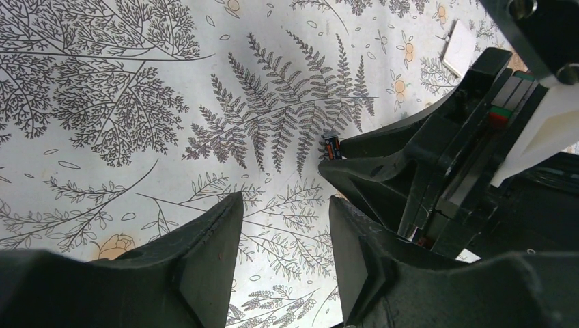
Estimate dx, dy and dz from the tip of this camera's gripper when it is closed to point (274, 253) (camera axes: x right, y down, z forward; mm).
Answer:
(-10, 43, 60)

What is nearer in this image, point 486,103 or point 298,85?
point 486,103

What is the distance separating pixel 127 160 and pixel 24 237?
0.058m

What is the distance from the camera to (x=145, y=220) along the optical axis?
6.57 inches

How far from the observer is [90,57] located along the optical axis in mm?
149

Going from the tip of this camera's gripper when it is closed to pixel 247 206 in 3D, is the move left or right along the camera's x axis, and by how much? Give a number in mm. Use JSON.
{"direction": "left", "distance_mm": 27}

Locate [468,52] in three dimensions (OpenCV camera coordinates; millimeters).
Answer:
(181, -117, 298)

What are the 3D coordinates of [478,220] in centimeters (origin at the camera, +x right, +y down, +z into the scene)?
(7.0, 2.0, 10.9)

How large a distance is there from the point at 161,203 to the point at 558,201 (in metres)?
0.188

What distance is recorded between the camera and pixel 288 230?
0.214 metres

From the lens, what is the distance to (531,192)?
11.7 cm

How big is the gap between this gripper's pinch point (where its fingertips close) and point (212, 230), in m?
0.060

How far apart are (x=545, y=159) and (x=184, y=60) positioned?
0.605 feet

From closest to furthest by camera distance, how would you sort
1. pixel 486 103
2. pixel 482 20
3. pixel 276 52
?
pixel 486 103 → pixel 276 52 → pixel 482 20

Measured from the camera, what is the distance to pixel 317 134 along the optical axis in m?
0.220

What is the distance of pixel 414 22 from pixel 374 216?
18.8cm

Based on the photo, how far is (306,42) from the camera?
8.27 inches

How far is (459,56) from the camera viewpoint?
292 millimetres

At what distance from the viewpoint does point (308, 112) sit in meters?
0.215

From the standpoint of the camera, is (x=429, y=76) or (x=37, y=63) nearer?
(x=37, y=63)

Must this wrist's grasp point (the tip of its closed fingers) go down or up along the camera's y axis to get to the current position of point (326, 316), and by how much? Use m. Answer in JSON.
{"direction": "down", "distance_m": 0.102}

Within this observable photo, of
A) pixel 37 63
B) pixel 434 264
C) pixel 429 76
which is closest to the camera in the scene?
pixel 434 264

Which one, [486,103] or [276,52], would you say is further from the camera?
[276,52]

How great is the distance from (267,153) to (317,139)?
0.042 metres

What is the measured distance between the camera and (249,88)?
0.191 metres

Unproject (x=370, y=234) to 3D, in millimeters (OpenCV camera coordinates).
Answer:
(25, 21, 92)

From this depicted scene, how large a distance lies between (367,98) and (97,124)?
0.190m
